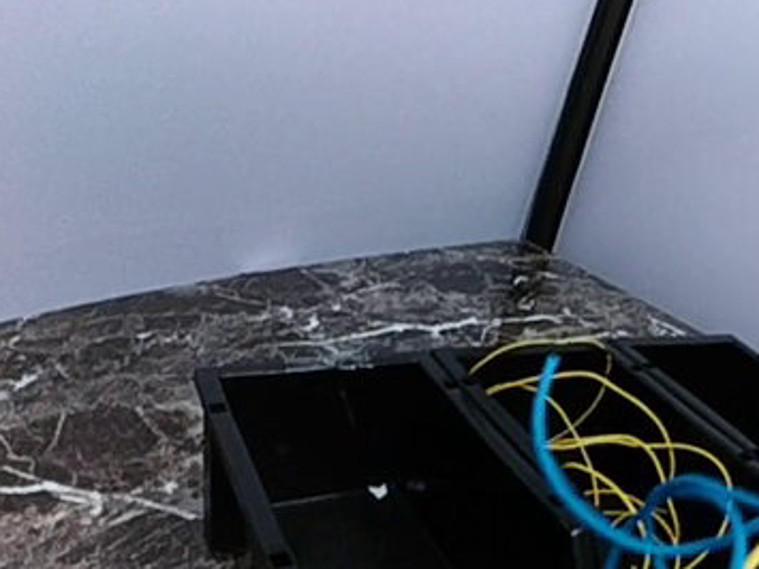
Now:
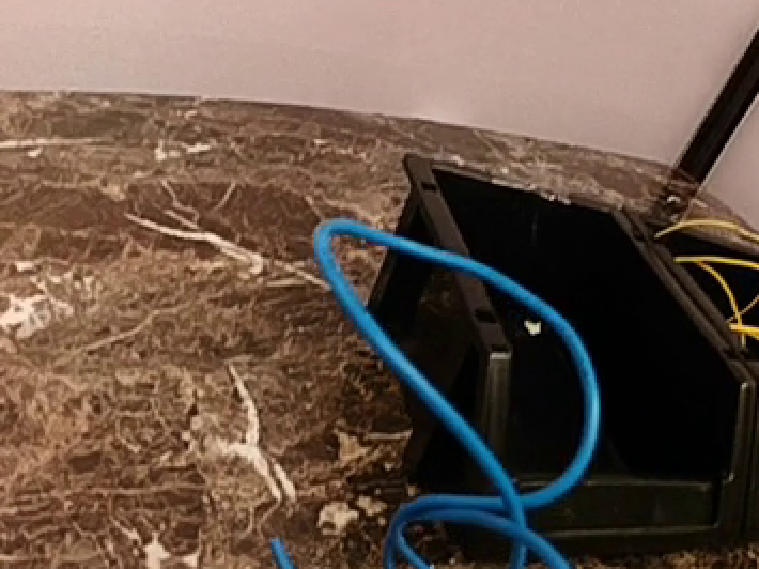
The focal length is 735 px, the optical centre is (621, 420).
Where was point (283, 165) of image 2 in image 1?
[109, 376]
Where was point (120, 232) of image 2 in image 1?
out of view
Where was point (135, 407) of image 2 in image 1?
out of view
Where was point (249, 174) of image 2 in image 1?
[77, 398]
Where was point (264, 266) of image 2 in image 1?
[103, 504]
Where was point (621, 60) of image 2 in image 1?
[436, 152]
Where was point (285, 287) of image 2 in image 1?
[126, 522]
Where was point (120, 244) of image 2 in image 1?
out of view
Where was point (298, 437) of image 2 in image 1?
out of view
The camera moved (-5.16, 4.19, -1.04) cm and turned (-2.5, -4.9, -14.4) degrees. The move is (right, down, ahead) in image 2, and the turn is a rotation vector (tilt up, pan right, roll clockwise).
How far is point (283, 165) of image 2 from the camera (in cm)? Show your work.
Same point in image 1: (109, 376)
Lens distortion: too large to triangulate
Estimated depth ≈ 40.4 cm
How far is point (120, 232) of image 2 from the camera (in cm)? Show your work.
Same point in image 1: out of view, so can't triangulate
Estimated depth ≈ 28.6 cm
